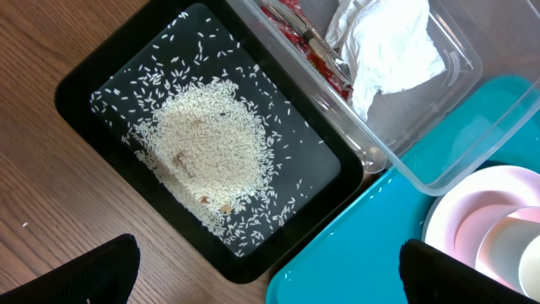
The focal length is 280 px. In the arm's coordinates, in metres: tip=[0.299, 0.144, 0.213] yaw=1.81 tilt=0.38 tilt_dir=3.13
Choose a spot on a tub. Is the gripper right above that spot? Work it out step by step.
Tub: pixel (396, 160)
Going straight down, the gripper lands at: (251, 165)
Error right in the picture ≈ 0.142 m
Error up in the picture ≈ 0.013 m
Picture right, in the arm's axes = (cos(yaw), sin(yaw)) = (cos(1.81), sin(1.81)) = (-0.237, 0.972)
Picture up, in the arm's axes = (-sin(yaw), cos(yaw)) = (-0.972, -0.237)
Move = error right × picture right + error up × picture up = 0.142 × (-0.237, 0.972) + 0.013 × (-0.972, -0.237) = (-0.046, 0.135) m
Goal = tip + move = (0.299, 0.144) + (-0.046, 0.135) = (0.253, 0.279) m
Distance to move = √((-0.046)² + 0.135²) = 0.143 m
Lined up (within 0.02 m)? 0.143 ≥ 0.02, so no
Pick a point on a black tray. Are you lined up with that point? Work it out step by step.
Black tray: pixel (92, 76)
Going straight down, the gripper lands at: (251, 165)
Error right in the picture ≈ -0.163 m
Error up in the picture ≈ 0.093 m
Picture right, in the arm's axes = (cos(yaw), sin(yaw)) = (cos(1.81), sin(1.81)) = (-0.237, 0.972)
Picture up, in the arm's axes = (-sin(yaw), cos(yaw)) = (-0.972, -0.237)
Move = error right × picture right + error up × picture up = -0.163 × (-0.237, 0.972) + 0.093 × (-0.972, -0.237) = (-0.052, -0.180) m
Goal = tip + move = (0.299, 0.144) + (-0.052, -0.180) = (0.247, -0.036) m
Distance to move = √((-0.052)² + (-0.180)²) = 0.187 m
Lined up (within 0.02 m)? 0.187 ≥ 0.02, so no
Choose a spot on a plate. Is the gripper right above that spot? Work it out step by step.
Plate: pixel (472, 210)
Going straight down, the gripper lands at: (251, 165)
Error right in the picture ≈ 0.271 m
Error up in the picture ≈ -0.054 m
Picture right, in the arm's axes = (cos(yaw), sin(yaw)) = (cos(1.81), sin(1.81)) = (-0.237, 0.972)
Picture up, in the arm's axes = (-sin(yaw), cos(yaw)) = (-0.972, -0.237)
Move = error right × picture right + error up × picture up = 0.271 × (-0.237, 0.972) + (-0.054) × (-0.972, -0.237) = (-0.012, 0.276) m
Goal = tip + move = (0.299, 0.144) + (-0.012, 0.276) = (0.287, 0.420) m
Distance to move = √((-0.012)² + 0.276²) = 0.276 m
Lined up (within 0.02 m)? 0.276 ≥ 0.02, so no
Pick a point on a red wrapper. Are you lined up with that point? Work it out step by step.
Red wrapper: pixel (304, 42)
Going straight down, the gripper lands at: (251, 165)
Error right in the picture ≈ 0.051 m
Error up in the picture ≈ 0.130 m
Picture right, in the arm's axes = (cos(yaw), sin(yaw)) = (cos(1.81), sin(1.81)) = (-0.237, 0.972)
Picture up, in the arm's axes = (-sin(yaw), cos(yaw)) = (-0.972, -0.237)
Move = error right × picture right + error up × picture up = 0.051 × (-0.237, 0.972) + 0.130 × (-0.972, -0.237) = (-0.138, 0.019) m
Goal = tip + move = (0.299, 0.144) + (-0.138, 0.019) = (0.161, 0.163) m
Distance to move = √((-0.138)² + 0.019²) = 0.139 m
Lined up (within 0.02 m)? 0.139 ≥ 0.02, so no
